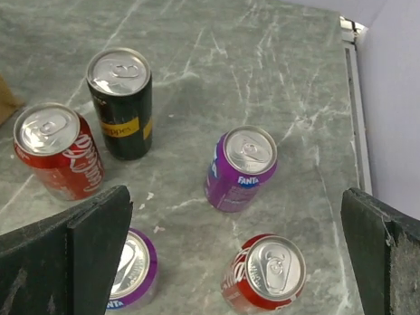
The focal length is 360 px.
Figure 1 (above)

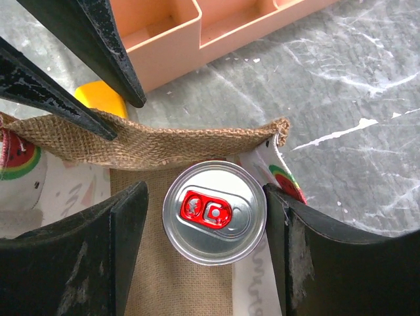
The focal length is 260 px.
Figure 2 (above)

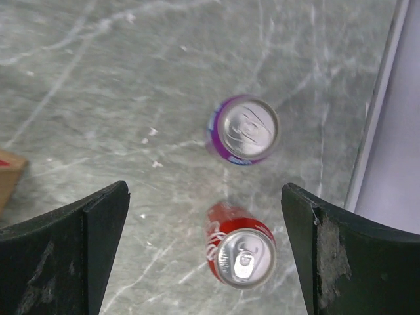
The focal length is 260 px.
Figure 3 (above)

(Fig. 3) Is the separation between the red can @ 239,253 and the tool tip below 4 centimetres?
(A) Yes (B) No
B
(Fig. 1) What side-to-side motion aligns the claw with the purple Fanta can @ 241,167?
0.5 centimetres to the left
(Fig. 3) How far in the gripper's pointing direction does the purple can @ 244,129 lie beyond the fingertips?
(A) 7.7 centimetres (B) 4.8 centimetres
A
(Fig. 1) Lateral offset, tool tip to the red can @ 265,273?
1.7 centimetres to the right
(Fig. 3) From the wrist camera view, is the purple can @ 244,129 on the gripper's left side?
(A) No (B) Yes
A
